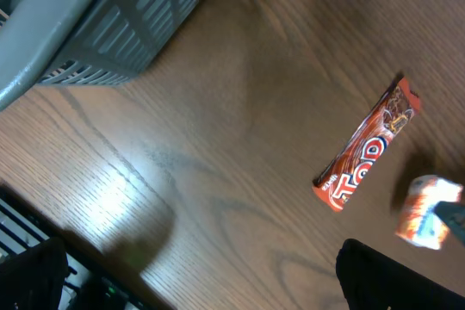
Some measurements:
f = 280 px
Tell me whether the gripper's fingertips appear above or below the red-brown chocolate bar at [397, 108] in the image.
below
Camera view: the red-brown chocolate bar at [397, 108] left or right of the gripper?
right
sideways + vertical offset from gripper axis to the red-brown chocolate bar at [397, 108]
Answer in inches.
9.8 in to the right, then 1.1 in down
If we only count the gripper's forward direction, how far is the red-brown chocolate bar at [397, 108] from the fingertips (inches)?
10.7 in
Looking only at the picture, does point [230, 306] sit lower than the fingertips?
yes
